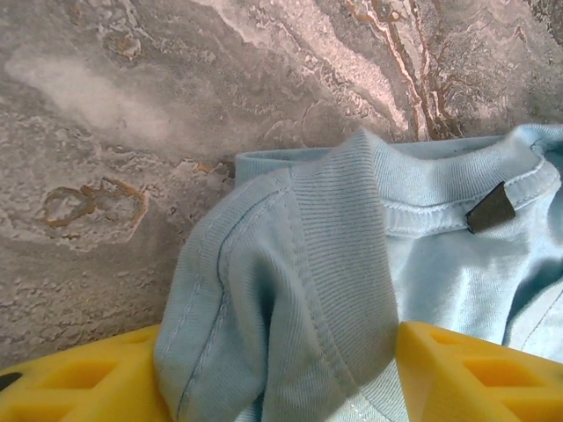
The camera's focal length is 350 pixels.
Input: vector from the fingertips to the small dark tag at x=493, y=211, camera axes (x right, y forward, z up), in cm?
Output: (7.5, 3.3, 3.5)
